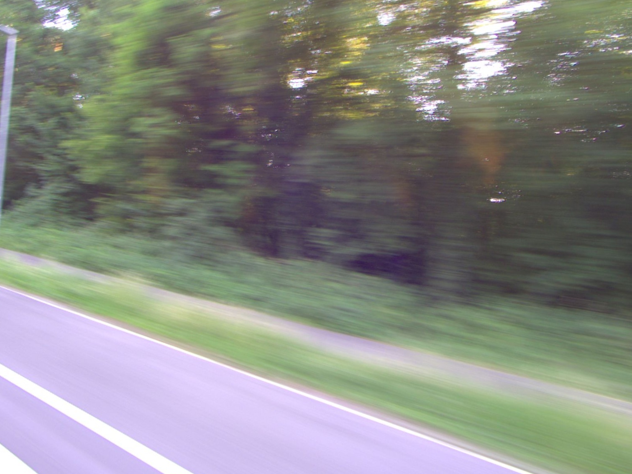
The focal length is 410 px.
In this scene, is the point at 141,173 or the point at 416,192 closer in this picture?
the point at 141,173

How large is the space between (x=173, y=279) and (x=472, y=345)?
7533mm

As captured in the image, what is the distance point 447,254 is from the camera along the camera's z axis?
10530 mm

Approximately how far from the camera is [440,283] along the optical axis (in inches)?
424

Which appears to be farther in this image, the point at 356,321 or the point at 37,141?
the point at 37,141

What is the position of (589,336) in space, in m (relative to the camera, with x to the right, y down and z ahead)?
(5.31, 1.87, 8.11)

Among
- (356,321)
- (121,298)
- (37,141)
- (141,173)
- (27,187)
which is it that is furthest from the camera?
(27,187)

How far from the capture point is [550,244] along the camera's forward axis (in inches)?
390

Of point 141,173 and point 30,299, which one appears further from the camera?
point 141,173

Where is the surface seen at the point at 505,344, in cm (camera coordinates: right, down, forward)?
(354, 194, 776)

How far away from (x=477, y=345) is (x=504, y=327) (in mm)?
672

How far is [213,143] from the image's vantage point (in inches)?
565

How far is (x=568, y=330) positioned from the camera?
8.16 meters

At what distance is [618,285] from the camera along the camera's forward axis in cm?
931

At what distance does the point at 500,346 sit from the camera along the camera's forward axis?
7522 mm

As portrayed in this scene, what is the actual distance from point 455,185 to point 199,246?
23.6ft

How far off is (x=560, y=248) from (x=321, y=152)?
597 centimetres

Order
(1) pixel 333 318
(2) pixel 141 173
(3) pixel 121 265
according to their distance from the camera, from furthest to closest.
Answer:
(2) pixel 141 173 → (3) pixel 121 265 → (1) pixel 333 318

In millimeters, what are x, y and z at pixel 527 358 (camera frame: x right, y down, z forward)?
(3852, 2139, 7589)

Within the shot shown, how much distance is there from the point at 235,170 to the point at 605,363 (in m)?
10.3

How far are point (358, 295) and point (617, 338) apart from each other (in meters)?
5.06

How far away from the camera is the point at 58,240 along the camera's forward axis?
15.4m

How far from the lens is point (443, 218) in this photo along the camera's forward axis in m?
10.4
